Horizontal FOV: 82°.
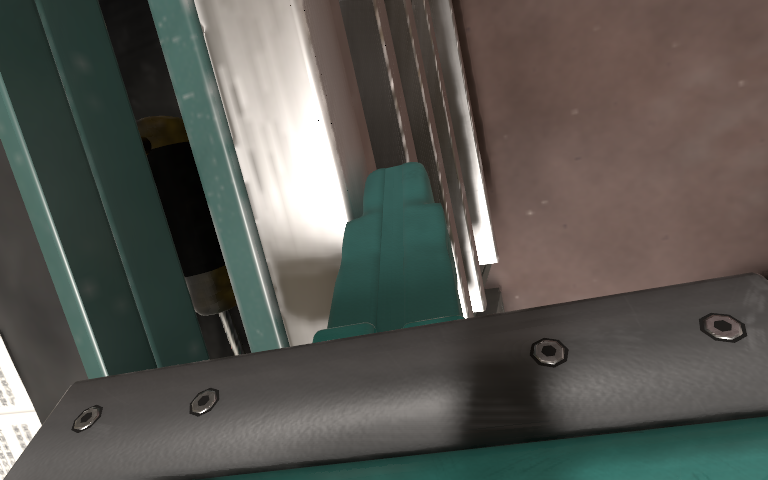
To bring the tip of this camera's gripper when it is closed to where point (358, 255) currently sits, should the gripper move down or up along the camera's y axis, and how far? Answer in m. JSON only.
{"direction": "down", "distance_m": 0.021}

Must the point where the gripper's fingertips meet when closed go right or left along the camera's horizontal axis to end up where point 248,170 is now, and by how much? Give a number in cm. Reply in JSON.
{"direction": "left", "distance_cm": 4.9}

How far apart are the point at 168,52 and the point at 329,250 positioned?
7.9 cm

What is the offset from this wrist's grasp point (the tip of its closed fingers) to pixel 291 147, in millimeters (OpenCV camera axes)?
(-34, -11, -18)

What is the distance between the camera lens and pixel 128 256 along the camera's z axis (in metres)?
0.134

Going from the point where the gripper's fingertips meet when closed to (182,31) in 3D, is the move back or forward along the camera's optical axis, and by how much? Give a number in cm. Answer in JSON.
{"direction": "back", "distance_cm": 1.8}

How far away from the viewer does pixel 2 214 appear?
13.5 cm

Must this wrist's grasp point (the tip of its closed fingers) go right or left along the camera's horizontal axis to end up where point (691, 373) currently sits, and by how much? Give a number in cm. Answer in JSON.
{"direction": "right", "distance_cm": 3.0}

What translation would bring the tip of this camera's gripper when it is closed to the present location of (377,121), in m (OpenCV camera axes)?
(-0.011, -0.068, 0.163)

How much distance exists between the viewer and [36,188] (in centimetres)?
11.3

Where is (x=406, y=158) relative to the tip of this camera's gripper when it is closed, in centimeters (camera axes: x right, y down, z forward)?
(1.0, -4.1, 16.3)

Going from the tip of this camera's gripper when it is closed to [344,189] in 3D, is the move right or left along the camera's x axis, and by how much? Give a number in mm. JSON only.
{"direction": "left", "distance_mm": 18}

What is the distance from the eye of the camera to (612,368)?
53 millimetres

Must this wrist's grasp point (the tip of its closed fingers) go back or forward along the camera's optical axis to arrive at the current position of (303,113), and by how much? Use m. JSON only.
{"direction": "back", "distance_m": 0.022}

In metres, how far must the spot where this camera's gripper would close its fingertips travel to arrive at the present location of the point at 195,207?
0.118

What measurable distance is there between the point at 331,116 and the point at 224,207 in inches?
1.84

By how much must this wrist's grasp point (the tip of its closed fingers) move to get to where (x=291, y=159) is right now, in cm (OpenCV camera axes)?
(-3.4, -0.8, -1.7)

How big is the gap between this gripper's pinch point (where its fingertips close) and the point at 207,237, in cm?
11.8

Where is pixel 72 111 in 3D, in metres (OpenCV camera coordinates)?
(-0.089, -0.037, 0.125)

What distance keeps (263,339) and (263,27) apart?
9.9 centimetres
